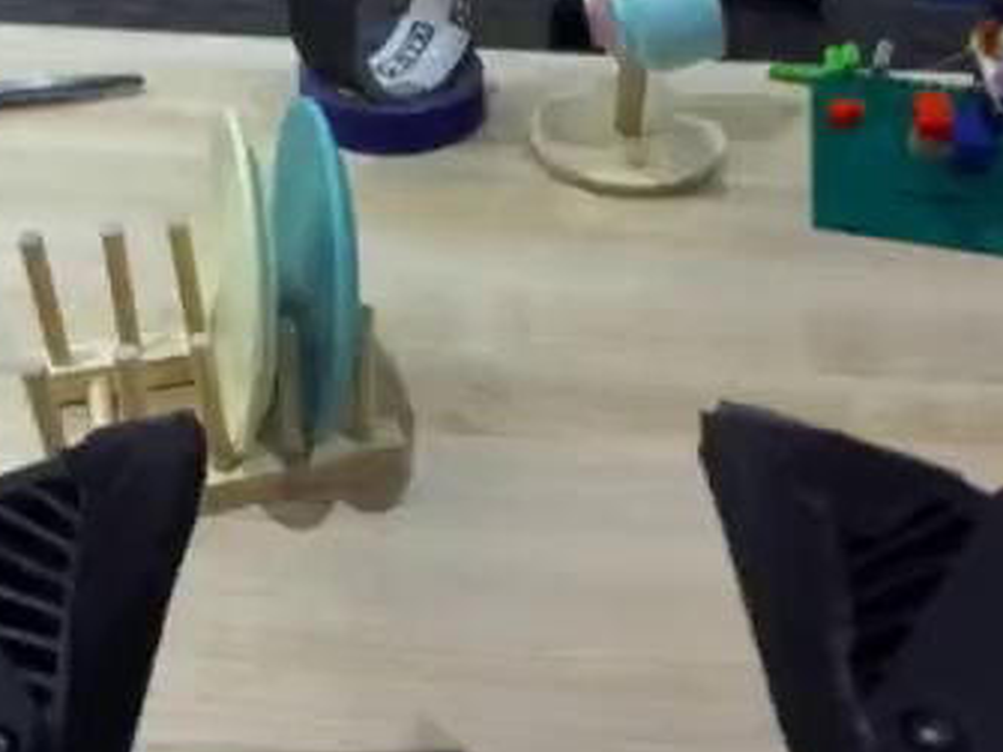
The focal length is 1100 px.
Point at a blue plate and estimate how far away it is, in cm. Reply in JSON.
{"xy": [318, 268], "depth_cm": 32.9}
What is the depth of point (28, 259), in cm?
37.1
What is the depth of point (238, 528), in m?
0.374
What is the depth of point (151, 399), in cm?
41.7
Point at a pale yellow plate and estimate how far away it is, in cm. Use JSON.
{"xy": [244, 214], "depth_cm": 32.0}
